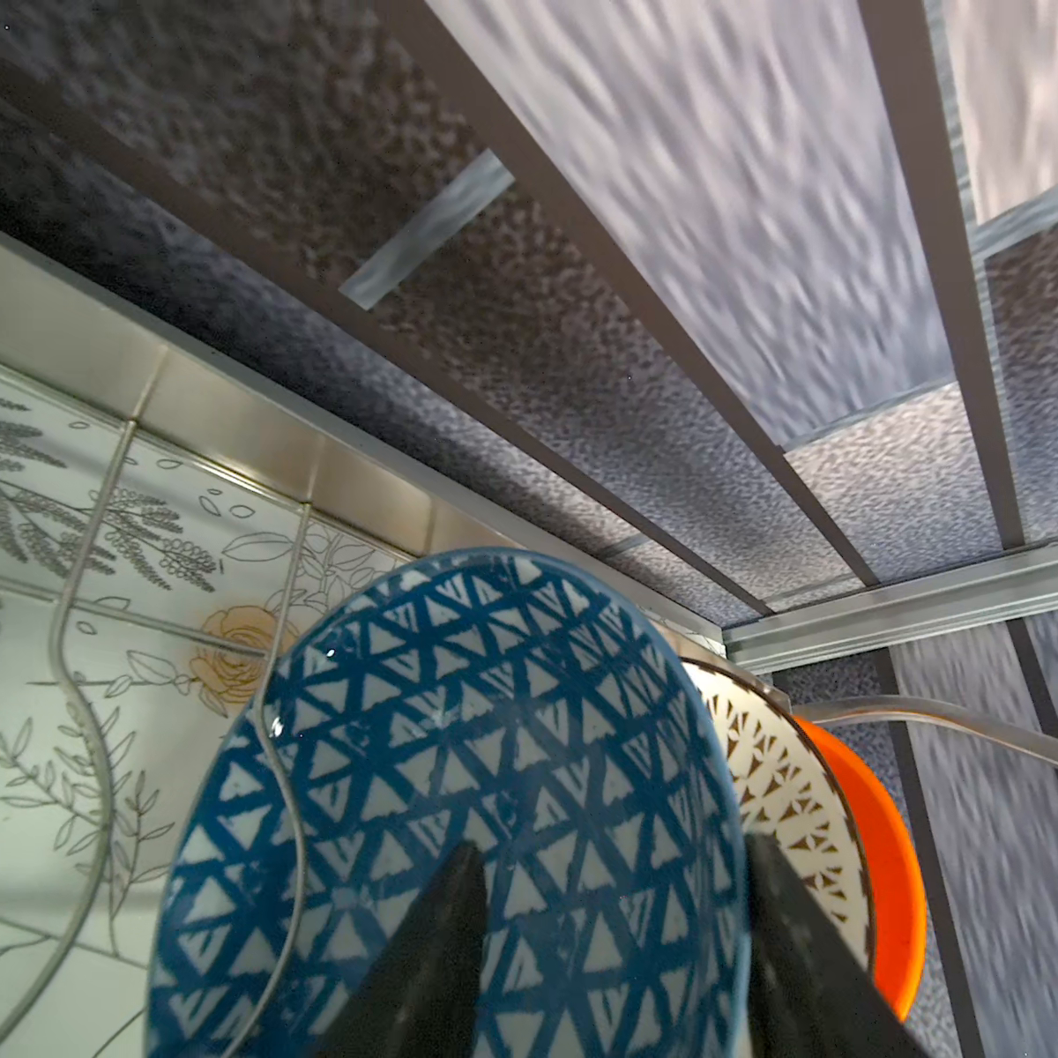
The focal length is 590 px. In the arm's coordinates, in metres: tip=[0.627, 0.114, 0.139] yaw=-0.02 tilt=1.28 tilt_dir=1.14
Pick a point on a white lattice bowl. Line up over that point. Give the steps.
White lattice bowl: pixel (777, 778)
Where the gripper would land: (345, 897)
Offset right in the picture ~ 0.088 m
Offset up in the picture ~ 0.033 m
Picture right, in the arm's axes = (cos(yaw), sin(yaw)) = (cos(-0.02), sin(-0.02)) = (1.000, -0.020)
Picture up, in the arm's axes = (-sin(yaw), cos(yaw)) = (0.020, 1.000)
Move = offset right * picture right + offset up * picture up = 0.088 * (1.000, -0.020) + 0.033 * (0.020, 1.000) = (0.089, 0.031) m
New position = tip + move = (0.627, 0.114) + (0.089, 0.031) = (0.716, 0.145) m
Distance to move = sqrt(0.089**2 + 0.031**2) = 0.094 m
Lined up to begin with (within 0.02 m)? 0.094 >= 0.02, so no
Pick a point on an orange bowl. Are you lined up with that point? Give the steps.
Orange bowl: pixel (891, 879)
Where the gripper would land: (345, 897)
Offset right in the picture ~ 0.146 m
Offset up in the picture ~ 0.013 m
Picture right, in the arm's axes = (cos(yaw), sin(yaw)) = (cos(-0.02), sin(-0.02)) = (1.000, -0.020)
Picture up, in the arm's axes = (-sin(yaw), cos(yaw)) = (0.020, 1.000)
Move = offset right * picture right + offset up * picture up = 0.146 * (1.000, -0.020) + 0.013 * (0.020, 1.000) = (0.146, 0.010) m
New position = tip + move = (0.627, 0.114) + (0.146, 0.010) = (0.773, 0.124) m
Distance to move = sqrt(0.146**2 + 0.010**2) = 0.146 m
Lined up (within 0.02 m)? 0.146 >= 0.02, so no
